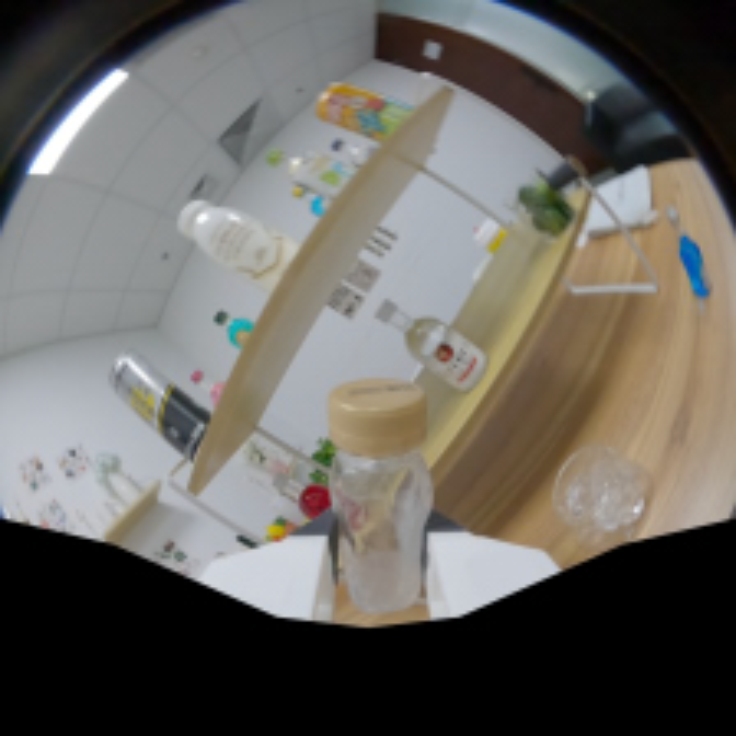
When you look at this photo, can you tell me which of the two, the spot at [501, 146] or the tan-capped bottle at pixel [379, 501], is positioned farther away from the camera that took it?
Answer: spot at [501, 146]
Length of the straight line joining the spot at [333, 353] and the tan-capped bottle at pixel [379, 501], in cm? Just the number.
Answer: 199.7
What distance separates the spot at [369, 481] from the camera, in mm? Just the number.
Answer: 92
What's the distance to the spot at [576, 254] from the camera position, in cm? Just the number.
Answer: 41.2
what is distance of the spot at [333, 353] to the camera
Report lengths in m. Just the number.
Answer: 2.066
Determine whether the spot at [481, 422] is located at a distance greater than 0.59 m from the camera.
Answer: no
